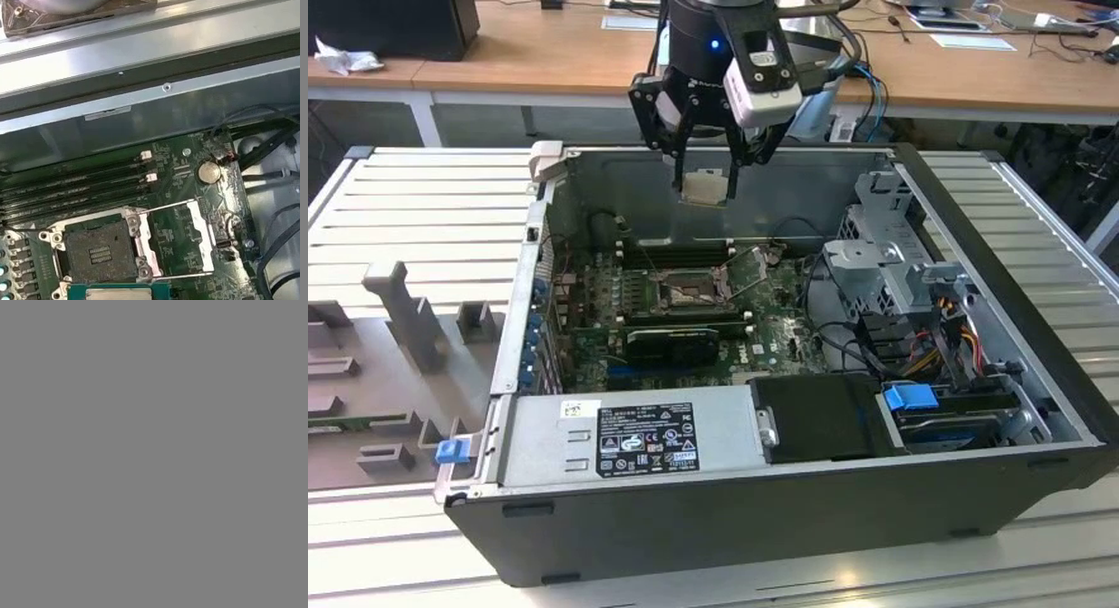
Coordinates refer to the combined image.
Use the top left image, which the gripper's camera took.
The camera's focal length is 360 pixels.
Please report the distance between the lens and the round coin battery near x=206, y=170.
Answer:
Roughly 32.7 cm from the viewpoint.
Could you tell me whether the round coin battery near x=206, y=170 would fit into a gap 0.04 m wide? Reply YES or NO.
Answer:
YES
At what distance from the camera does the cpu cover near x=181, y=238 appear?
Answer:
Somewhere near 32.8 cm.
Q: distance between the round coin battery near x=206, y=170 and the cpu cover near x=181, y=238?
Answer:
Around 6.6 cm, point to point.
